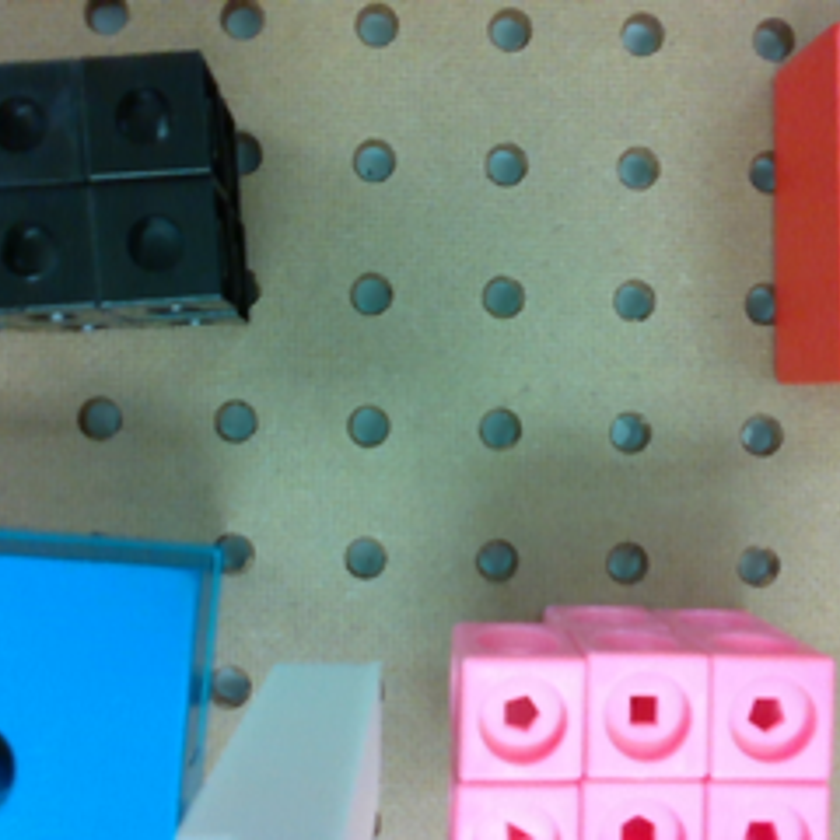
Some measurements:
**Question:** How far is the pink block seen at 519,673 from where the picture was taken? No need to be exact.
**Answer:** Close to 17 cm.

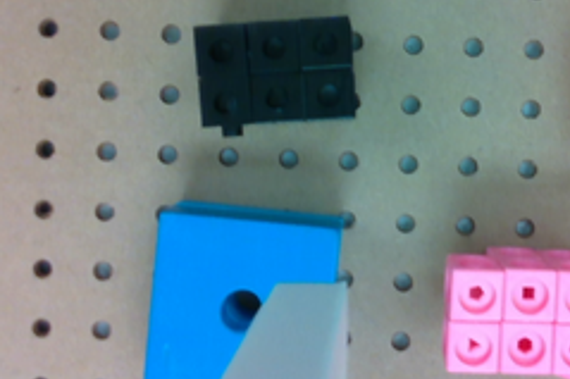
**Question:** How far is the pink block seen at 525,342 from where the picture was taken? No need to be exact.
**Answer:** Close to 28 cm.

